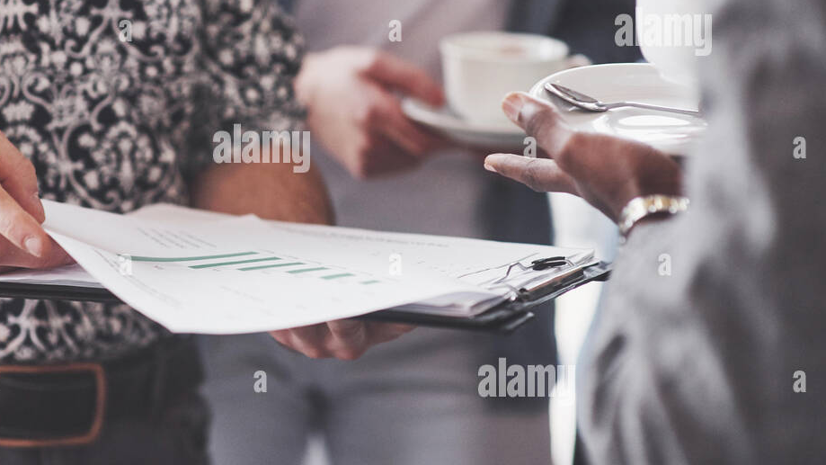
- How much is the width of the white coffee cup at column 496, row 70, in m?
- 0.079 m.
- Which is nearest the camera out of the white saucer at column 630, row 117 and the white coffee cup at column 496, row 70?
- The white saucer.
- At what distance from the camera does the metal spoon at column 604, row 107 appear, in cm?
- 94.5 cm.
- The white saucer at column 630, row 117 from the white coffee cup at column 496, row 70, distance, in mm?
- 362 mm.
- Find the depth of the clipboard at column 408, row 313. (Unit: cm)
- 88.7 cm.
